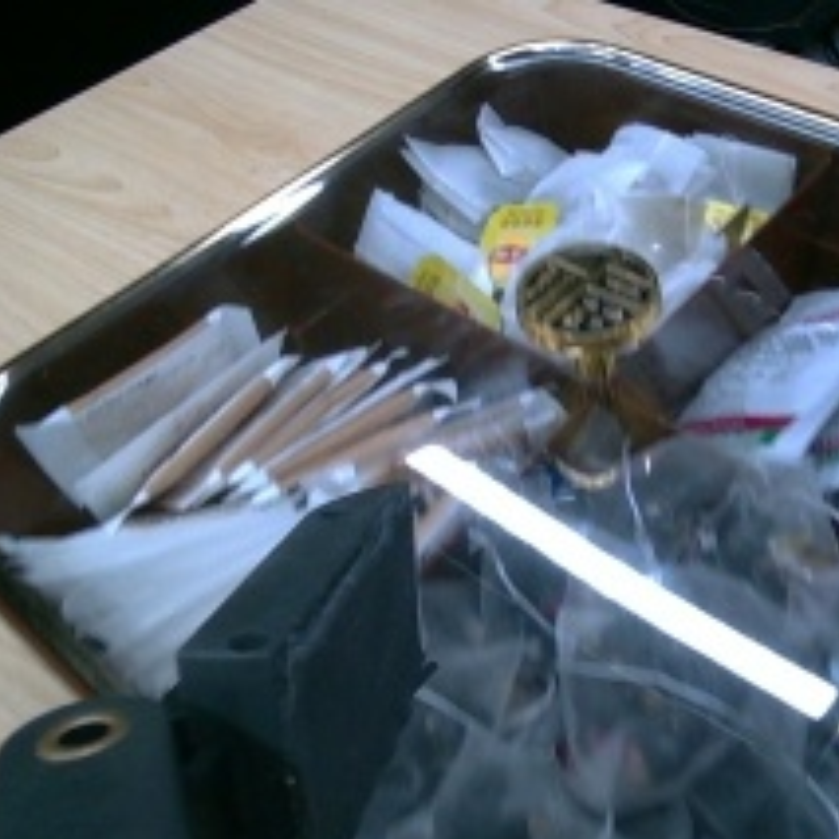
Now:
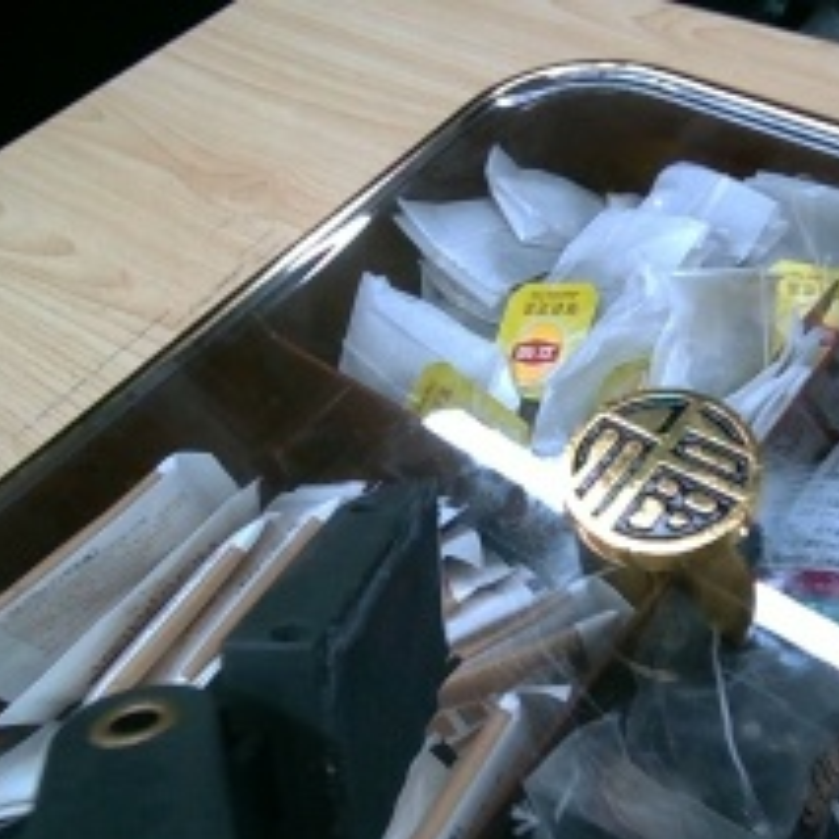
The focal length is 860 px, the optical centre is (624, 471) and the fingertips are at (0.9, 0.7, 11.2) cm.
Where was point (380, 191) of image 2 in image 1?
[390, 128]
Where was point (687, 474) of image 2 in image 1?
[605, 296]
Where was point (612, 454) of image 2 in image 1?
[554, 282]
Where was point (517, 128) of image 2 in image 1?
[504, 90]
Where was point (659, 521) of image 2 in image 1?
[582, 322]
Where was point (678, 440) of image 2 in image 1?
[601, 275]
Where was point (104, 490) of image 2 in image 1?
[168, 326]
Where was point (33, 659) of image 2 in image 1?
[91, 462]
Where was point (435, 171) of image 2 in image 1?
[436, 118]
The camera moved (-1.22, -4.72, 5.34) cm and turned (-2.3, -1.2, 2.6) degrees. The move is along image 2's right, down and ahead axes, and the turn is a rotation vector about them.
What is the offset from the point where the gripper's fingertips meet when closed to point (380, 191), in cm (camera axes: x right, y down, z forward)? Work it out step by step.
In image 1: (390, 128)
Lens distortion: small
With the camera's turn undone = (390, 128) rotated by (2.3, 1.2, -2.6) degrees = (389, 100)
Shift in y = 100 − 191 = -91 px
Pixels from centre = 100 − 471 = -371 px
Depth = (focal length × move down − pixels from centre × move ahead) ÷ shift = (860 × (-4.72) − (-371) × 5.34) ÷ (-91) = (-4059.2 − (-1981.14)) ÷ (-91) = -2078.06 ÷ (-91) = 22.8 cm
Right of the camera = (x − centre x) × depth ÷ focal length = (380 − 624) × 22.8 ÷ 860 = -6.5 cm
Down from the camera = (y − centre y) × depth ÷ focal length = (191 − 471) × 22.8 ÷ 860 = -7.4 cm
From the fingertips = (right, down, depth) − fingertips = (-6.5, -7.4, 22.8) − (0.9, 0.7, 11.2) = (-7.4, -8.1, 11.6) cm
Between the fingers? no
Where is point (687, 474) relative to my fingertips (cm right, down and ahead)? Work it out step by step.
In image 1: (605, 296)
Lens distortion: small
With the camera's turn undone = (605, 296) rotated by (2.3, 1.2, -2.6) degrees = (614, 260)
Shift in y = 260 − 474 = -214 px
Pixels from centre = 260 − 471 = -211 px
Depth = (focal length × move down − pixels from centre × move ahead) ÷ shift = (860 × (-4.72) − (-211) × 5.34) ÷ (-214) = (-4059.2 − (-1126.74)) ÷ (-214) = -2932.46 ÷ (-214) = 13.7 cm
Right of the camera = (x − centre x) × depth ÷ focal length = (687 − 624) × 13.7 ÷ 860 = 1.0 cm
Down from the camera = (y − centre y) × depth ÷ focal length = (474 − 471) × 13.7 ÷ 860 = 0.0 cm
From the fingertips = (right, down, depth) − fingertips = (1.0, 0.0, 13.7) − (0.9, 0.7, 11.2) = (0.1, -0.7, 2.5) cm
Between the fingers? no
